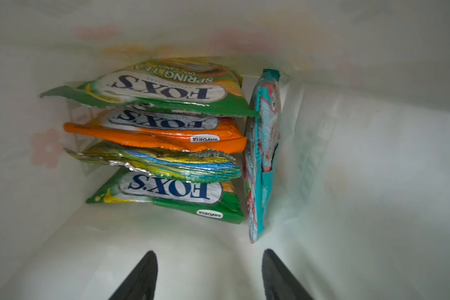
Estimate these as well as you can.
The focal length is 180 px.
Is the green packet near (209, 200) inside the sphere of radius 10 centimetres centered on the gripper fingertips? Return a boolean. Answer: true
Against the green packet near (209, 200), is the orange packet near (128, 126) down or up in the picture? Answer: up
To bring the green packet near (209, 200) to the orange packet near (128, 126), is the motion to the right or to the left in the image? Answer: left
